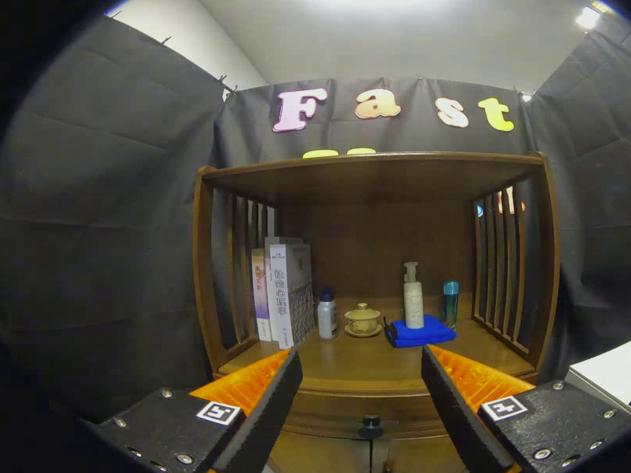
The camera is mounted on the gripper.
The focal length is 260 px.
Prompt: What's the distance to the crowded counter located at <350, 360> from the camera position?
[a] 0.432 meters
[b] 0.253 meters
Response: [a] 0.432 meters

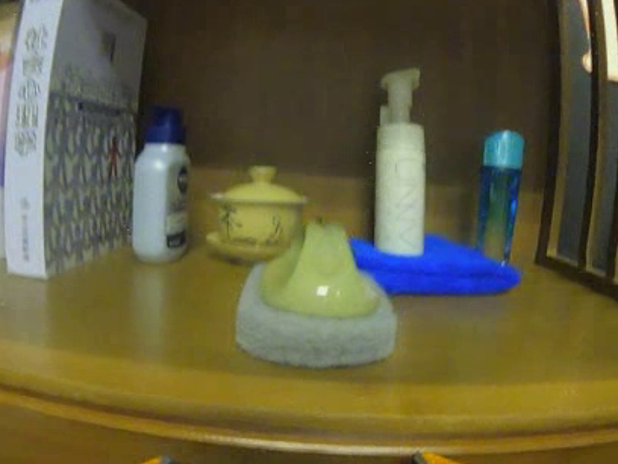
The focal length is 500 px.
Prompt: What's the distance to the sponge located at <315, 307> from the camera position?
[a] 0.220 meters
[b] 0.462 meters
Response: [a] 0.220 meters

